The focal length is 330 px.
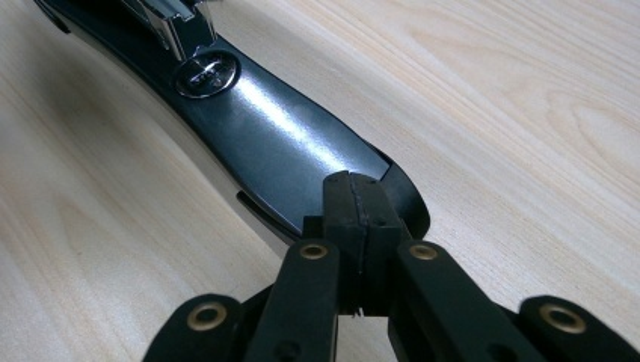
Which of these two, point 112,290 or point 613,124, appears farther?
point 613,124

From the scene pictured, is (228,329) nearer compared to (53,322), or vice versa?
(228,329)

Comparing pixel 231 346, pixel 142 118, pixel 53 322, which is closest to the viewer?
pixel 231 346

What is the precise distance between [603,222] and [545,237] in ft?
0.091

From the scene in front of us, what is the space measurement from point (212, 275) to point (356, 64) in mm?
119

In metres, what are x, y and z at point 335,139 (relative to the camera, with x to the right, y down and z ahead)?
(0.006, -0.016, 0.127)

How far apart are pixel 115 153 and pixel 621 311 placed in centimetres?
20.5

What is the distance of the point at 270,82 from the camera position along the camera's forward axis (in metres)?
0.137

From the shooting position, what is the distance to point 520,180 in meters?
0.141

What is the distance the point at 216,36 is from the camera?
5.68 inches

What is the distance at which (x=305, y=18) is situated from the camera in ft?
0.581

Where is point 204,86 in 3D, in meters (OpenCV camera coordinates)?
(-0.047, -0.039, 0.135)

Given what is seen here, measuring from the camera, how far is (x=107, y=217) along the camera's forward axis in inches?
4.91

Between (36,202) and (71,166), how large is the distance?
18 mm

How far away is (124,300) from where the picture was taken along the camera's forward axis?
11.2 cm

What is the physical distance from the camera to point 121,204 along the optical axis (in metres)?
0.127

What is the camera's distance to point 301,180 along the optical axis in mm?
118

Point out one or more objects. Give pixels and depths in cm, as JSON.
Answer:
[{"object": "round metal anvil", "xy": [206, 73], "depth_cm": 13.7}]
